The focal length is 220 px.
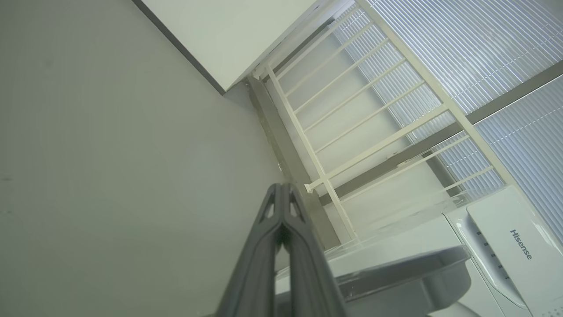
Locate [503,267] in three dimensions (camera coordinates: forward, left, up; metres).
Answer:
(0.378, -0.411, -0.178)

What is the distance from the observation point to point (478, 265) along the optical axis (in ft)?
1.308

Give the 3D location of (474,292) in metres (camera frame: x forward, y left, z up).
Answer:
(0.396, -0.371, -0.233)

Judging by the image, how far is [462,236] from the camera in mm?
413

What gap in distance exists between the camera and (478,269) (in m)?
0.398

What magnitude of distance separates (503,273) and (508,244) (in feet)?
0.185

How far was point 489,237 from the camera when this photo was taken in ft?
1.290

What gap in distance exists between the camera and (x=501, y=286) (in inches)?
14.97

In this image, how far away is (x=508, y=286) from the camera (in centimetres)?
37.6

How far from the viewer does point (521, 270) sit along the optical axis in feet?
1.209

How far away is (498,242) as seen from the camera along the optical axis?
15.25 inches

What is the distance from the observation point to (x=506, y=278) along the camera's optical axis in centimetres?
38.0

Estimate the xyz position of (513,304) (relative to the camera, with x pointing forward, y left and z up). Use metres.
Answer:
(0.368, -0.428, -0.245)
